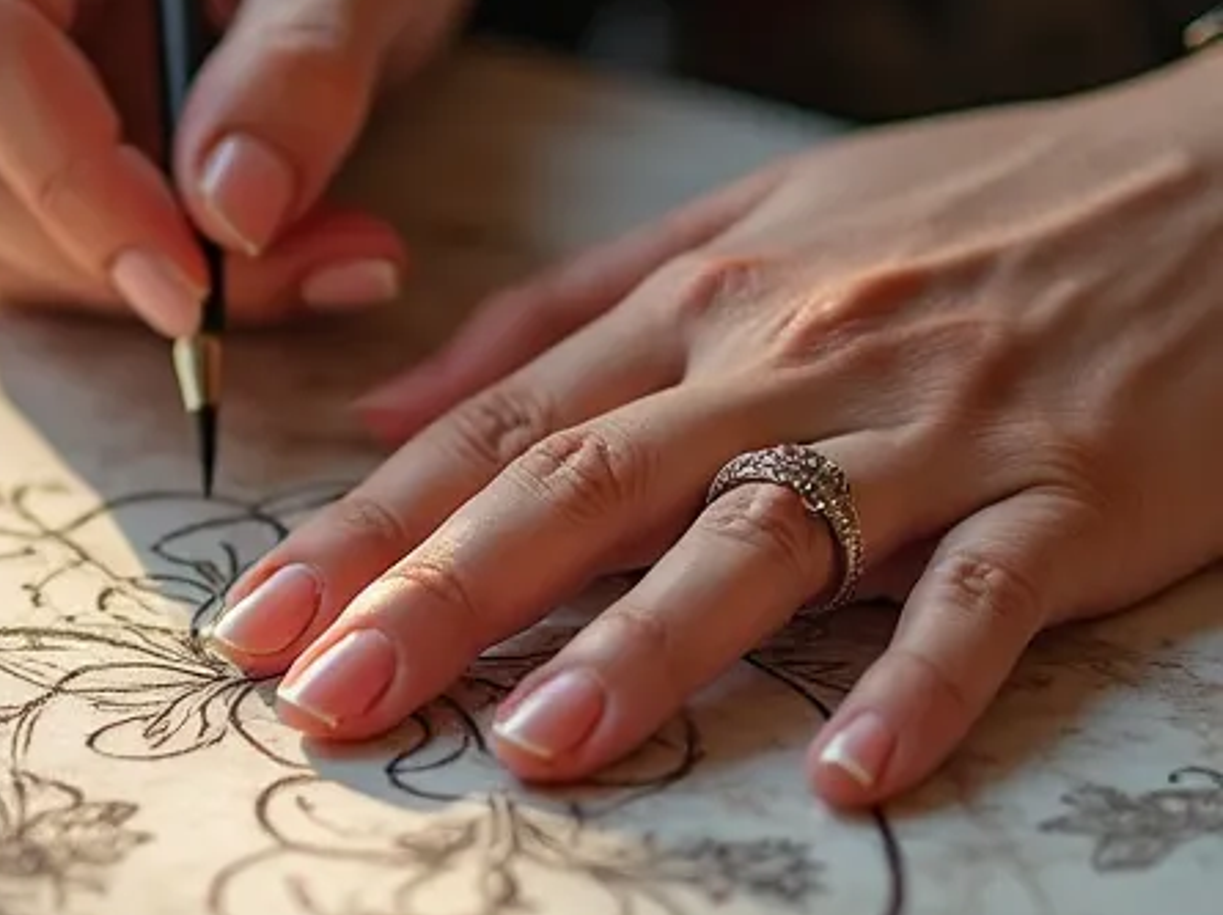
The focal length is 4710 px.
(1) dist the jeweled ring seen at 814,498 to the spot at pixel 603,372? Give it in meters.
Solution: 0.042m.
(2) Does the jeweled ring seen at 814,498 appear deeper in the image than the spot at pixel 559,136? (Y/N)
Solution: N.
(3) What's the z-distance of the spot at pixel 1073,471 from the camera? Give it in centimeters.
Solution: 53.8cm.
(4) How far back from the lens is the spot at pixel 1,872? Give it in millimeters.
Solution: 480mm.
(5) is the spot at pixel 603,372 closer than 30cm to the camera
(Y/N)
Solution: N.
